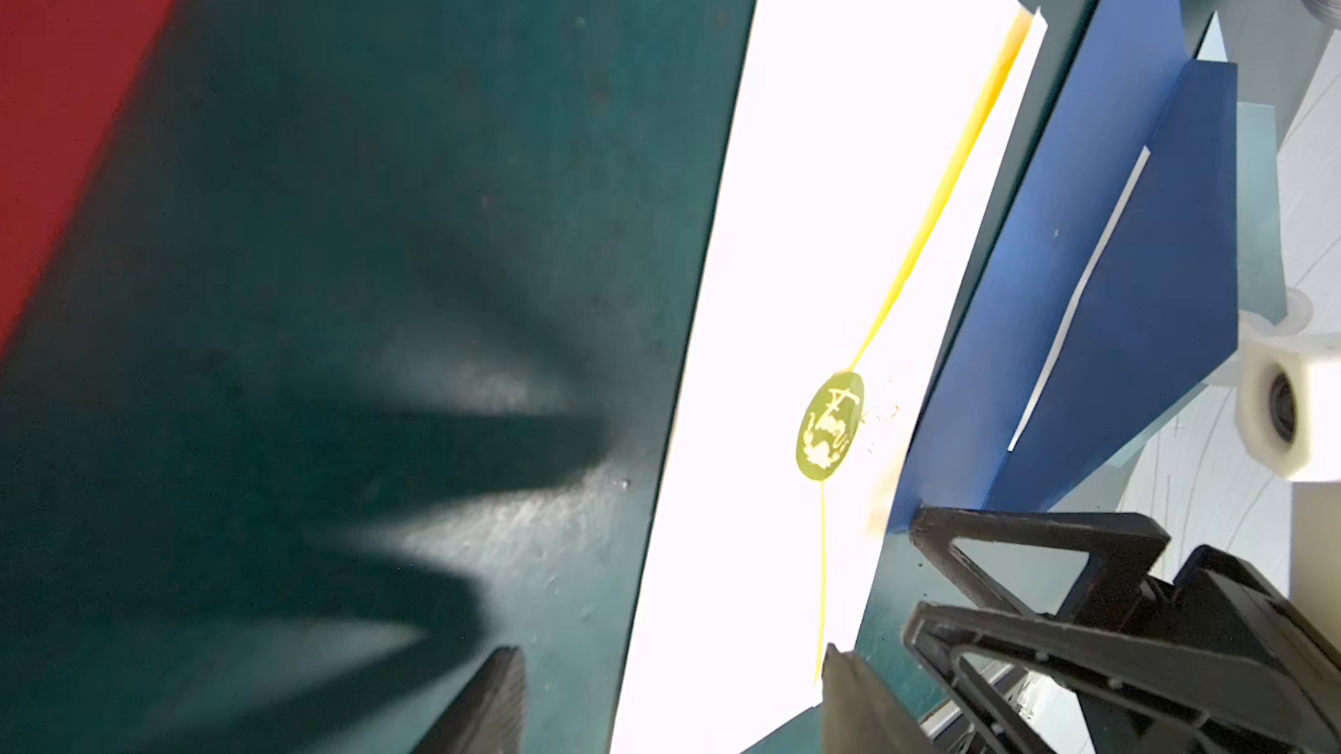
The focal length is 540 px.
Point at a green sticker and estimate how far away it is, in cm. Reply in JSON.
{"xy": [827, 430], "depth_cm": 15.1}
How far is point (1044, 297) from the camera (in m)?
0.222
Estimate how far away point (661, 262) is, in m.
0.097
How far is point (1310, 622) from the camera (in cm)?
14.9
